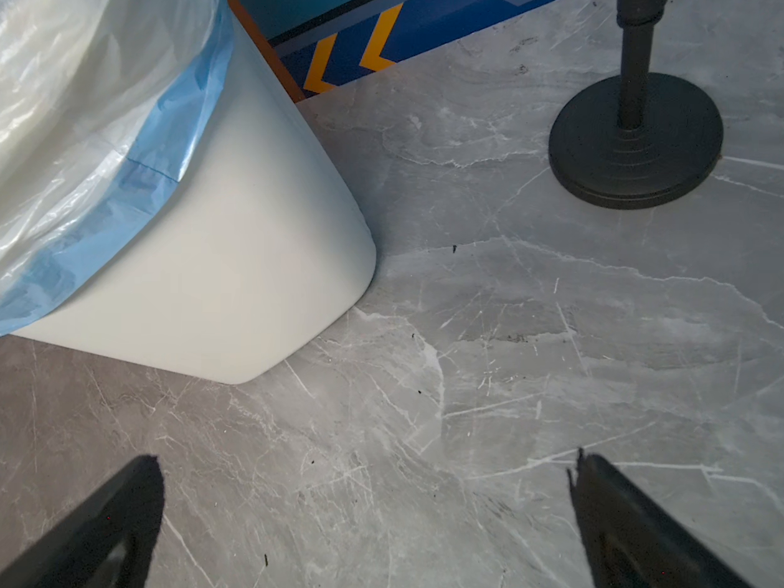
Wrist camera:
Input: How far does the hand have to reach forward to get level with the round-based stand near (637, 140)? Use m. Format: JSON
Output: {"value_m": 0.241}
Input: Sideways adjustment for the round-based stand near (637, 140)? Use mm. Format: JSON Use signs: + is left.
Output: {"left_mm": -203}
